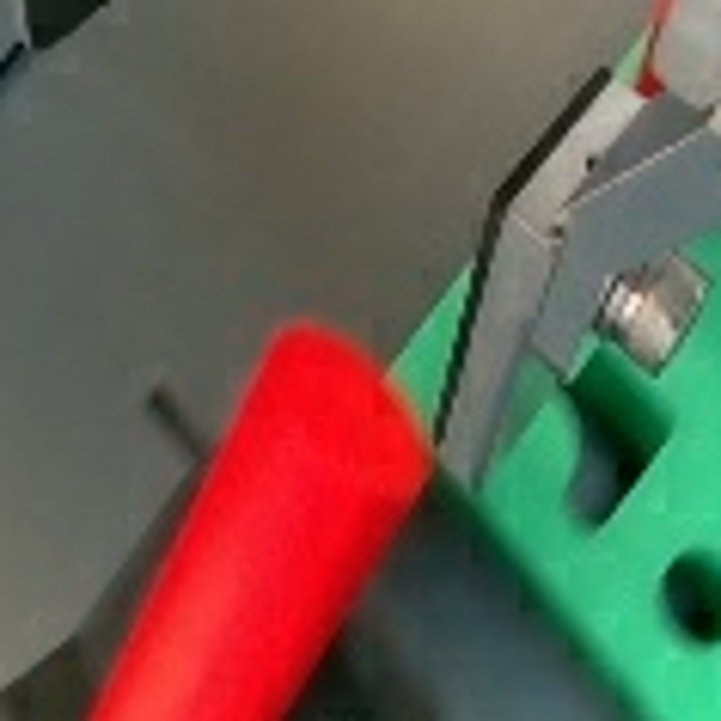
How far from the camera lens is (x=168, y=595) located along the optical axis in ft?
0.894

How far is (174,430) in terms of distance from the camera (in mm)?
309

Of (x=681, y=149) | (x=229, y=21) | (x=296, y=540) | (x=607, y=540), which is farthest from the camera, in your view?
(x=229, y=21)

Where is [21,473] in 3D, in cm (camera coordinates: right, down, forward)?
(-14.0, 3.5, 38.0)

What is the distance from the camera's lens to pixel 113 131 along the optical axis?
1.344 feet

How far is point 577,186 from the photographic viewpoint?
124 millimetres

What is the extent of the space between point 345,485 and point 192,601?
0.056 meters

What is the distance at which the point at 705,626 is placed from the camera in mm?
331

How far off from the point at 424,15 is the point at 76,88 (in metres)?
0.154

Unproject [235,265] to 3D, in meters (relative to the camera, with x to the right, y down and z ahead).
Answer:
(-0.052, -0.029, 0.392)

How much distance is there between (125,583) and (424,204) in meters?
0.164

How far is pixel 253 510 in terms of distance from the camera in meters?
0.248

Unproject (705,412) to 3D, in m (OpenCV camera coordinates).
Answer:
(0.105, 0.012, 0.316)

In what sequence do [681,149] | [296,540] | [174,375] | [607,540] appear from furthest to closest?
[174,375], [607,540], [296,540], [681,149]

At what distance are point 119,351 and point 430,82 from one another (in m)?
0.153

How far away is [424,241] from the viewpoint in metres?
0.388

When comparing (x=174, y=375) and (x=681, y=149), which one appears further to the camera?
(x=174, y=375)

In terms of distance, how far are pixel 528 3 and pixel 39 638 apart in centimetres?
27.7

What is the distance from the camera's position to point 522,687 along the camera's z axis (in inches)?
13.75

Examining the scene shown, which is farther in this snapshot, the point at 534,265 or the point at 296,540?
the point at 296,540

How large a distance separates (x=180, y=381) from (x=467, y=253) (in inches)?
4.74

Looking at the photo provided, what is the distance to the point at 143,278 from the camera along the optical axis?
39.4 cm

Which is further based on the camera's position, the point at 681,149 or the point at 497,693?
the point at 497,693
